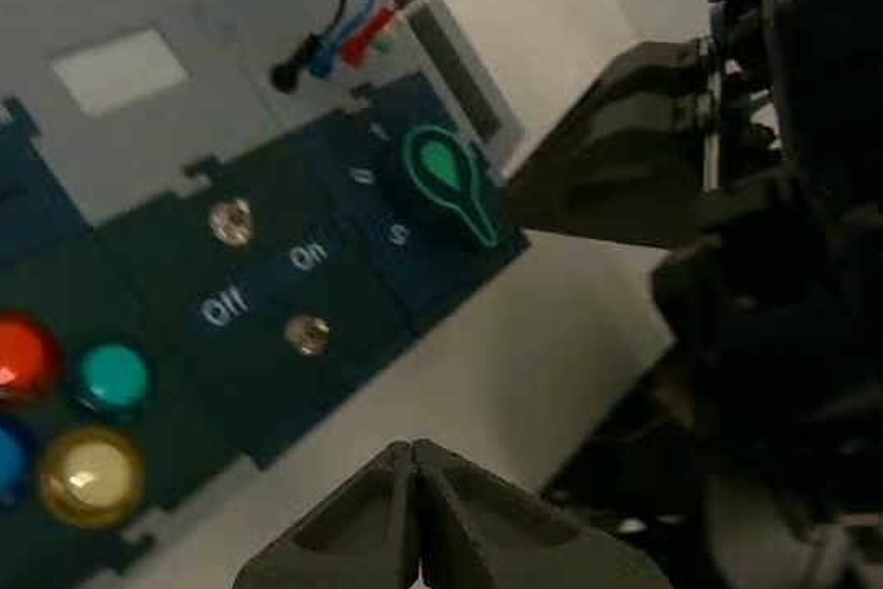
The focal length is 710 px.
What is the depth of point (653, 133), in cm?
21.9
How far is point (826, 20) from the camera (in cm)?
18.8
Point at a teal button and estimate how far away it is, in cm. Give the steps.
Pixel: (115, 372)
Endpoints: (80, 377), (149, 377)
Apparent span = 149 - 80 = 69 px
Actual span ≈ 2.2 cm
Depth = focal length * actual span / apparent span = 710 * 2.2 / 69 = 22.6 cm
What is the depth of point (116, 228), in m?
0.263
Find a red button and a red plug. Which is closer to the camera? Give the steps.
Red button: pixel (4, 350), depth ≈ 22.4 cm
Red plug: pixel (355, 48), depth ≈ 33.9 cm
Comparison: 22.4 < 33.9
Closer to the camera: red button
